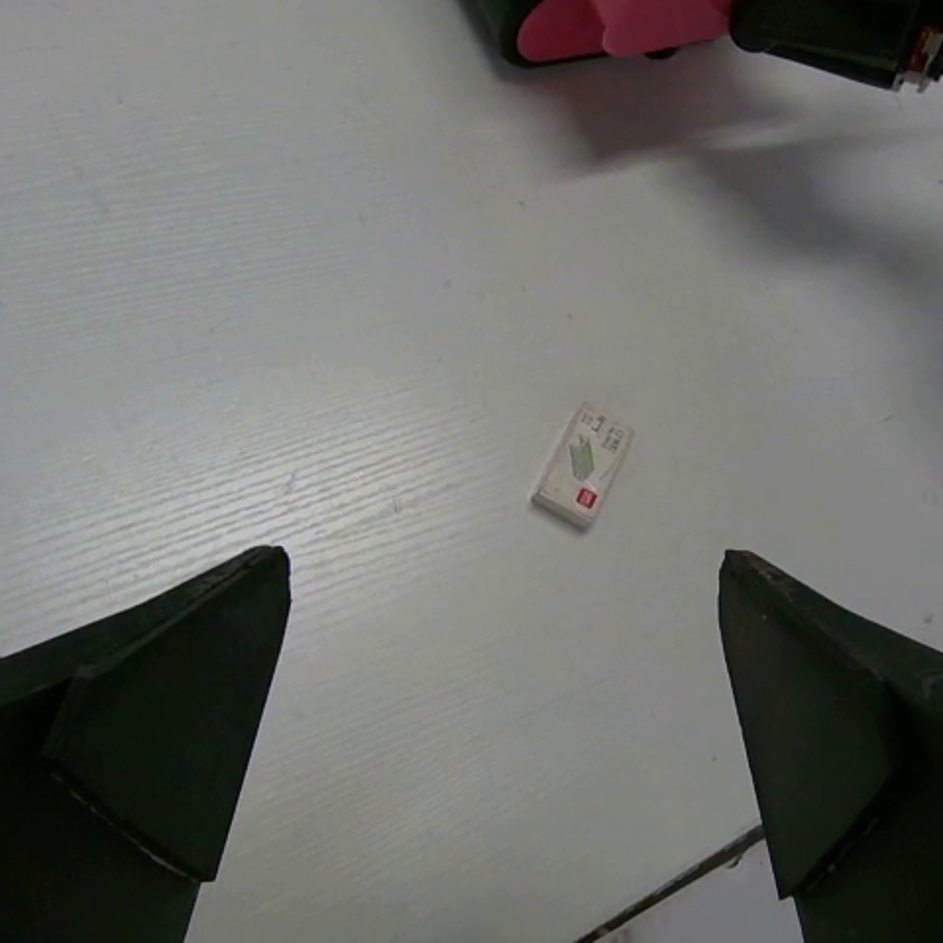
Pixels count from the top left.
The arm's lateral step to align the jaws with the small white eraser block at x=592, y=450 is 0.036 m right.
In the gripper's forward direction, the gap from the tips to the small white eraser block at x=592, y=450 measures 0.168 m.
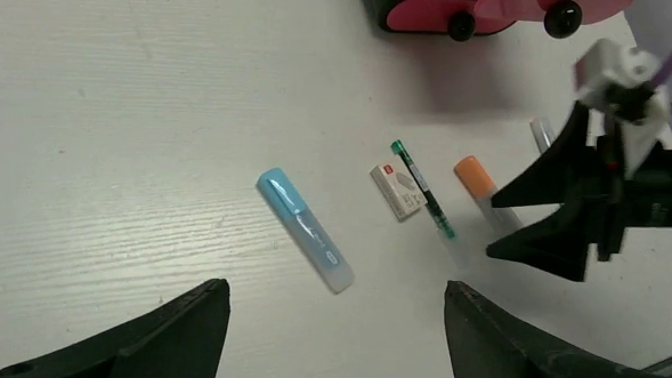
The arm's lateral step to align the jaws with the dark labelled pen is 0.089 m right.
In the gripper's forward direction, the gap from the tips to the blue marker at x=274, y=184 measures 0.190 m.
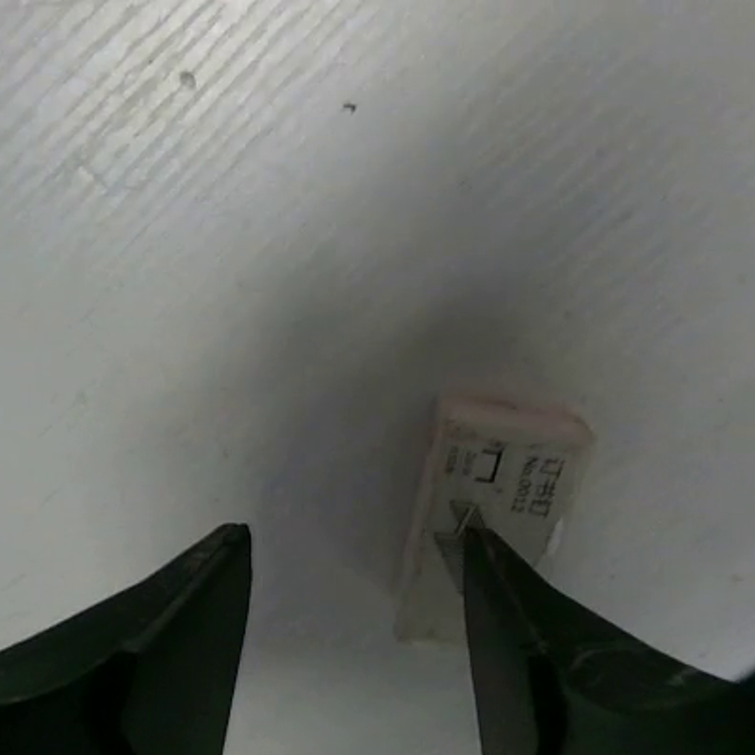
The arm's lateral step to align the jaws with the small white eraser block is 0.029 m right.
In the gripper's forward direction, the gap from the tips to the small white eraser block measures 0.009 m.
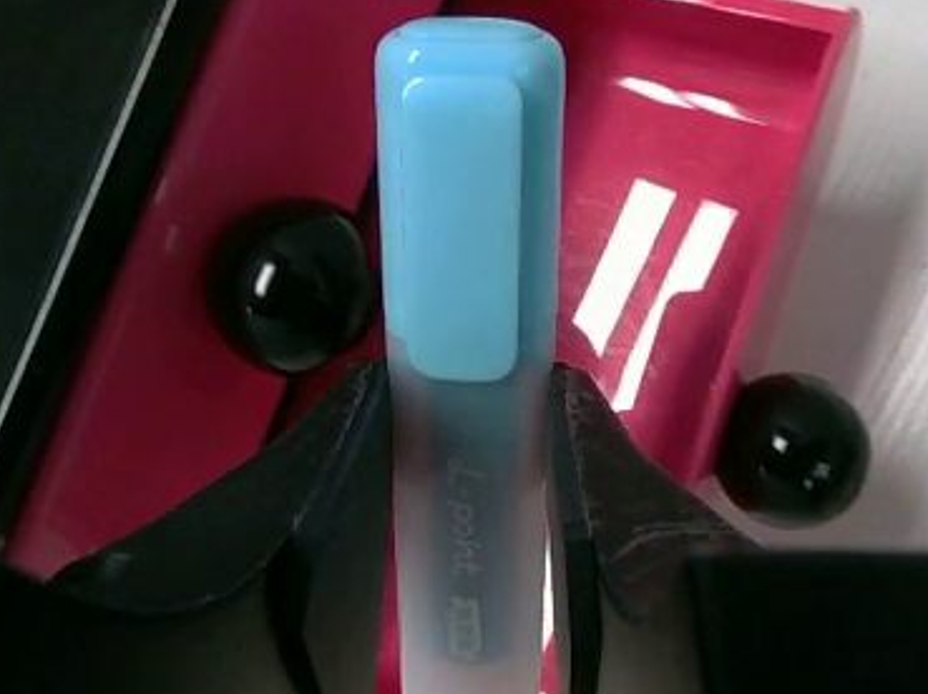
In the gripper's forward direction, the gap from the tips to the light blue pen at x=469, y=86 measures 0.008 m.
